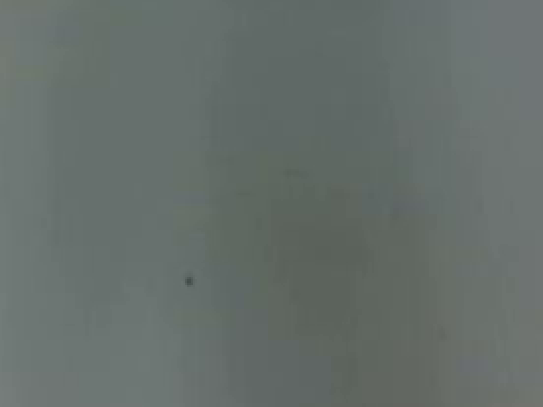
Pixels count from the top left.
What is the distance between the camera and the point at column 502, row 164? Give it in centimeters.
That's 36.1 cm.

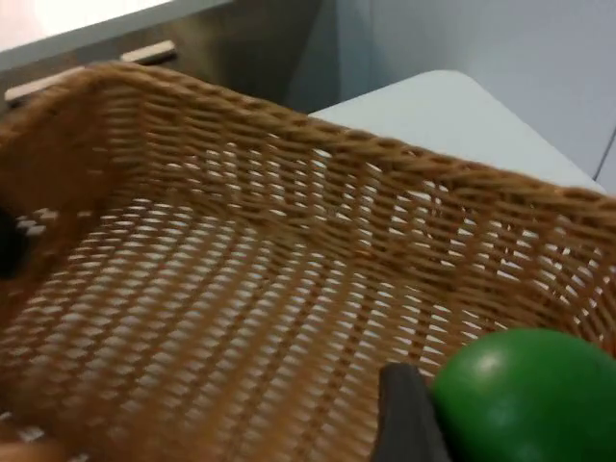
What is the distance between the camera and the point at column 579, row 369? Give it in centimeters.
That's 10.9 cm.

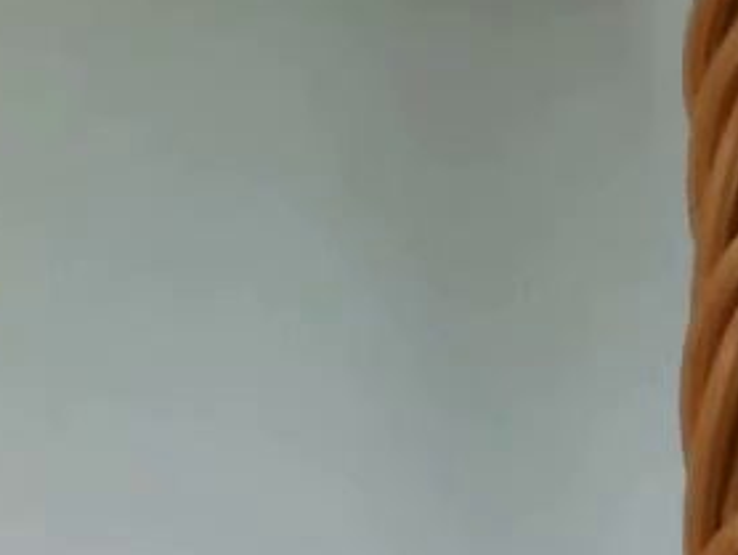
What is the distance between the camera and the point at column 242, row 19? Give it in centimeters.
That's 45.7 cm.

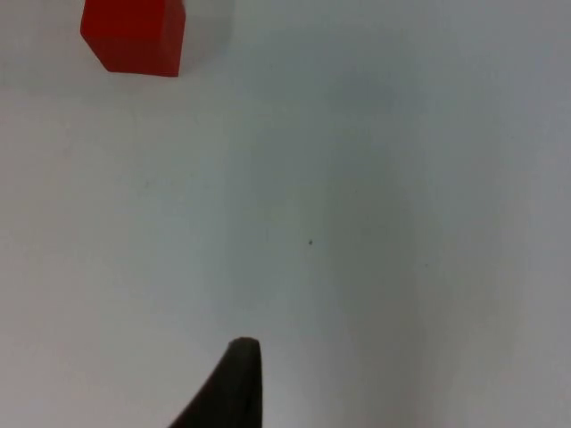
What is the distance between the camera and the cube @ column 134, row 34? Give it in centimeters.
That's 32.0 cm.

